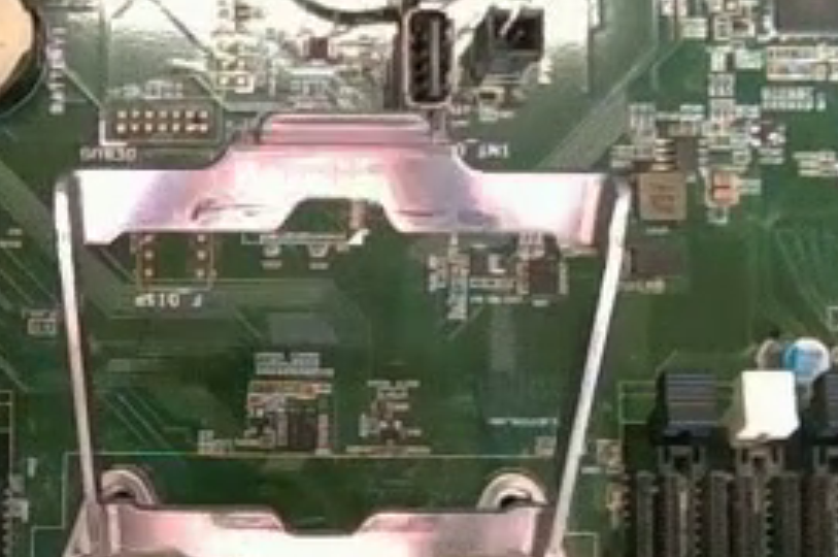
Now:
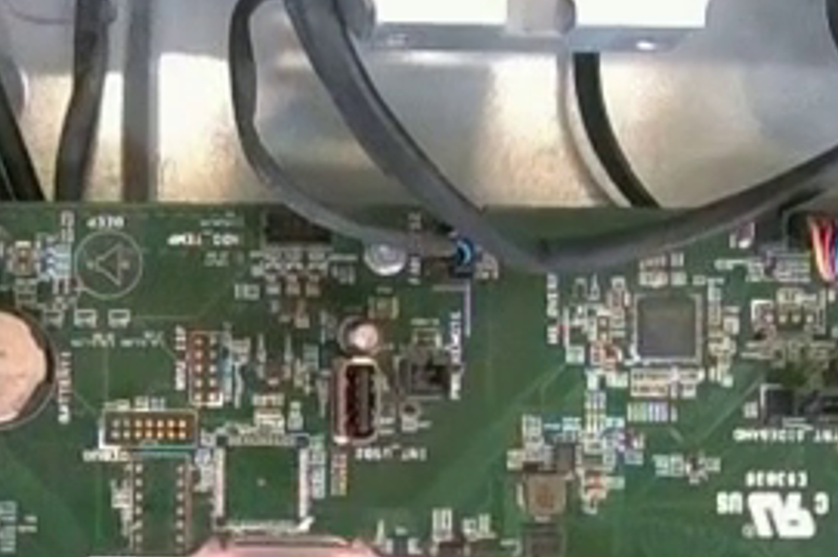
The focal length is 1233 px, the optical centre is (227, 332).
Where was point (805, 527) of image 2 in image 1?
out of view
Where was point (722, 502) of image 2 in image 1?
out of view
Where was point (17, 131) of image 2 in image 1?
out of view
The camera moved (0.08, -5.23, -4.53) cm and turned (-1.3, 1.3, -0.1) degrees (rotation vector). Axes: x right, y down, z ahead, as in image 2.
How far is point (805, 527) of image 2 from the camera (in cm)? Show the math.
Match in image 1: out of view, so can't triangulate
Depth ≈ 22.1 cm
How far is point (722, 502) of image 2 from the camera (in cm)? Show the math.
Match in image 1: out of view, so can't triangulate
Depth ≈ 22.2 cm
